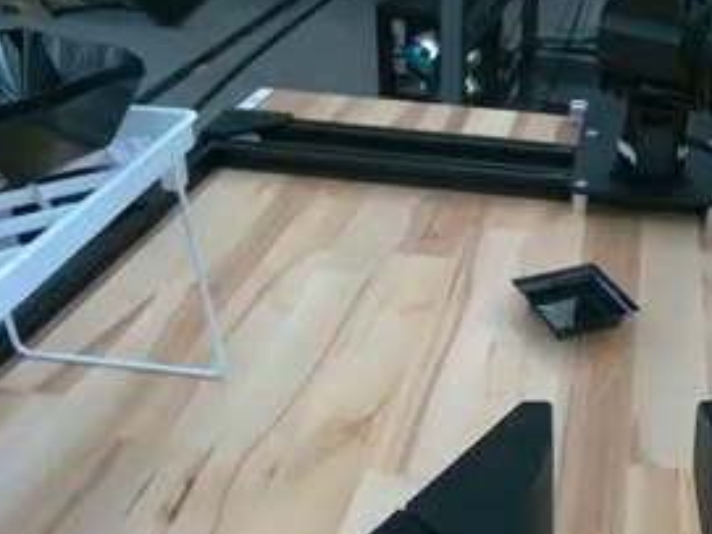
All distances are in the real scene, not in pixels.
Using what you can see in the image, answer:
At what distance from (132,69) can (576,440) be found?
27.9 cm

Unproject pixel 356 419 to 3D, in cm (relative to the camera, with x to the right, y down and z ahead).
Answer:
(0.2, 8.3, 47.4)

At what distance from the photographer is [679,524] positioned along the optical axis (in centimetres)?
38.2

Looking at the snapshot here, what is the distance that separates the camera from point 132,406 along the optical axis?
1.646 feet

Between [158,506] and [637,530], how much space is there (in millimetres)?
229

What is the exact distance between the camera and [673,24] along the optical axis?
0.587 meters

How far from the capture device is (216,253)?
0.643 m

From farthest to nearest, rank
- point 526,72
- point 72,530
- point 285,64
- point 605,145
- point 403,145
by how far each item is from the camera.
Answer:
point 285,64 → point 526,72 → point 403,145 → point 605,145 → point 72,530

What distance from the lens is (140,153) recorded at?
40.7 cm

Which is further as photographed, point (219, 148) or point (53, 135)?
point (219, 148)

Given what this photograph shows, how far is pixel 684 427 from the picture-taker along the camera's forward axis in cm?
43.9

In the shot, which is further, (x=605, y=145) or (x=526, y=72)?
(x=526, y=72)

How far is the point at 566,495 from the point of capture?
408 millimetres

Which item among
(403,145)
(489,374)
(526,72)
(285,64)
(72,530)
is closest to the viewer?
(72,530)

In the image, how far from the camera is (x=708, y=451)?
3.60 inches

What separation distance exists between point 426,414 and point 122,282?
0.820 feet

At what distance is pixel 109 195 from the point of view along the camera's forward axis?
1.234ft

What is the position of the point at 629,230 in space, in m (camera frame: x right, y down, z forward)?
(0.210, -0.029, 0.634)

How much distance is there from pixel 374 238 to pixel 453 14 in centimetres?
144.0

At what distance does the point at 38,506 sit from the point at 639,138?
0.469 metres

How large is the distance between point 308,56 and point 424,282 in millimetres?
2931

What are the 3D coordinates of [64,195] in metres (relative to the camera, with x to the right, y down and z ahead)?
(-0.119, -0.030, 0.398)

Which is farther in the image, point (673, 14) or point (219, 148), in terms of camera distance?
point (219, 148)
